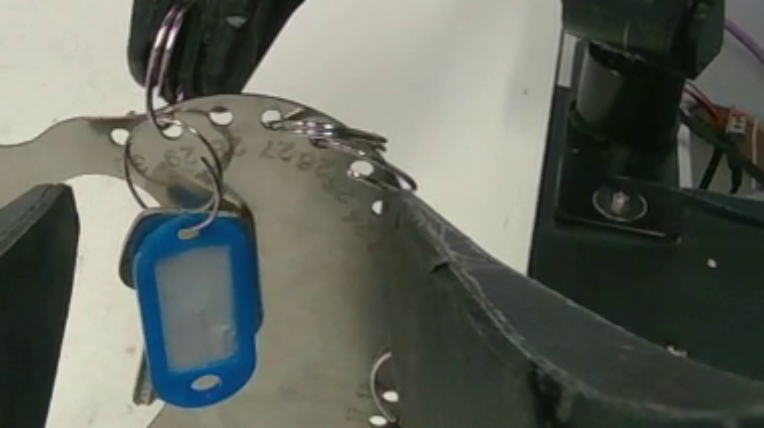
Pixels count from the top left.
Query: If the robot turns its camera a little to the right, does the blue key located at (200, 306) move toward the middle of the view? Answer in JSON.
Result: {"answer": "no"}
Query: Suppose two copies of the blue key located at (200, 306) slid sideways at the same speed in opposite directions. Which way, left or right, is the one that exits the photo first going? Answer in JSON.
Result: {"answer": "left"}
